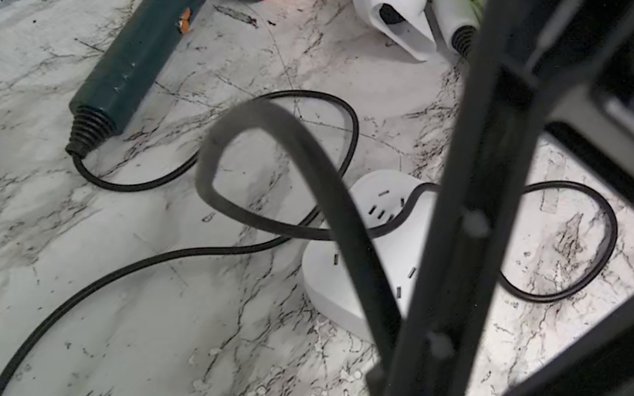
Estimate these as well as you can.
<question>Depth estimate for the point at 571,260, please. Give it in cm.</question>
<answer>31.3 cm</answer>
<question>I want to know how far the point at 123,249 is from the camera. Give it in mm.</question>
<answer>361 mm</answer>
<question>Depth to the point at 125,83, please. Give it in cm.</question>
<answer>40.9 cm</answer>
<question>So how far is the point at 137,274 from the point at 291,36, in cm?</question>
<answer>22.5 cm</answer>
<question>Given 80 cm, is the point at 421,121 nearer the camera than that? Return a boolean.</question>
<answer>true</answer>
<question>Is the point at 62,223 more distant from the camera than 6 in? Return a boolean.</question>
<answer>true</answer>
